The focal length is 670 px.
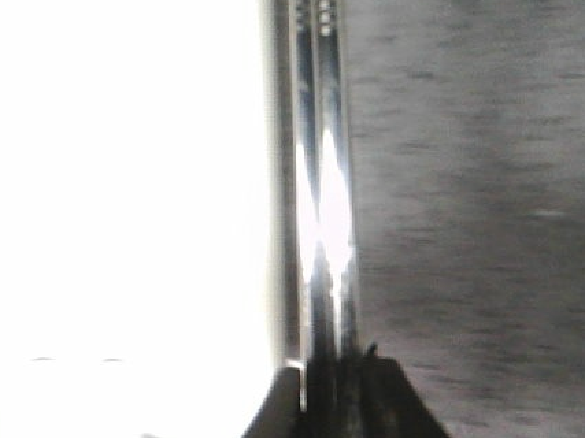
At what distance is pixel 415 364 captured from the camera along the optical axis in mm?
192

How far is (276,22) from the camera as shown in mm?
195

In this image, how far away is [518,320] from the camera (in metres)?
0.187

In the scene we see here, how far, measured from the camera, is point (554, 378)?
18.6 centimetres

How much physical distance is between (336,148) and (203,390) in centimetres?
8.1

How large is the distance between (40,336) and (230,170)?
76 mm

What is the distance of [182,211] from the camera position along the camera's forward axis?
199 millimetres

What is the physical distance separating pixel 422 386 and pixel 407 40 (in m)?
0.099

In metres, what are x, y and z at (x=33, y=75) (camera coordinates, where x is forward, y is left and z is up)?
(0.205, 0.076, 0.042)

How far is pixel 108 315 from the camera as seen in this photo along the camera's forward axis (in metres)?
0.203

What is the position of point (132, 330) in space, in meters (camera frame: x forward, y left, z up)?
(0.202, 0.047, -0.033)

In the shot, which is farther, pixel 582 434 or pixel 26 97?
pixel 26 97

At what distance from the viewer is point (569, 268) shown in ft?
0.606

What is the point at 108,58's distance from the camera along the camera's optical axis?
7.93 inches

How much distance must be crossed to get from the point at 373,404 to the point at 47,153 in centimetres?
14.6

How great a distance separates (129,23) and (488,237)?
0.120 m

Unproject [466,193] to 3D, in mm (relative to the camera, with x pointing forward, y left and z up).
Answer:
(189, -49, 7)

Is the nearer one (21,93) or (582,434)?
(582,434)

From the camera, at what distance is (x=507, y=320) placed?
18.8 cm
